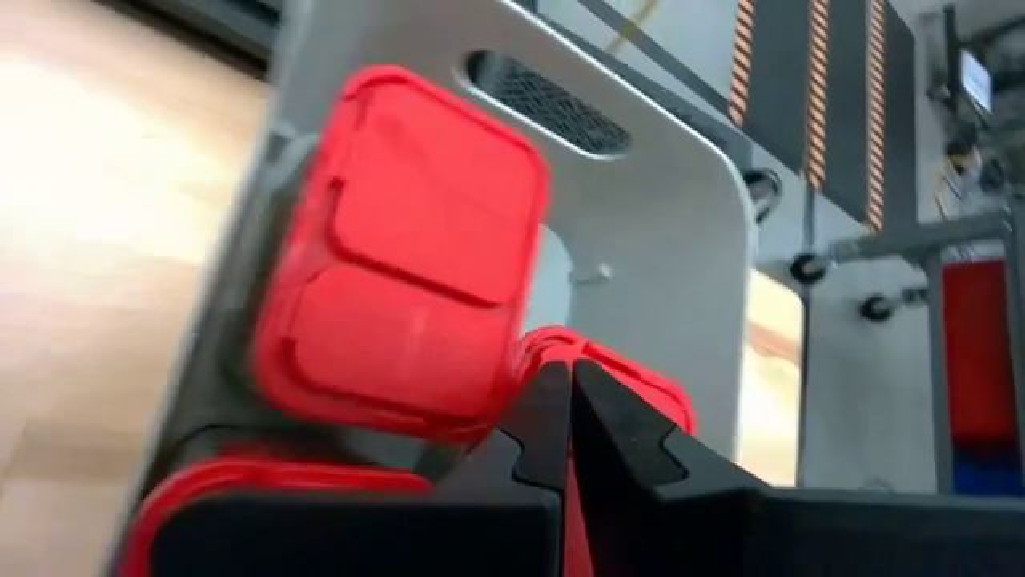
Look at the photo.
Ignore everything else; how wide is the red cubes?
A: 0.6 inches B: 1.7 inches C: 3.0 inches D: 1.0 inches
B
i need the depth for the red cubes
A: 2.1 inches B: 5.8 inches C: 3.5 inches
C
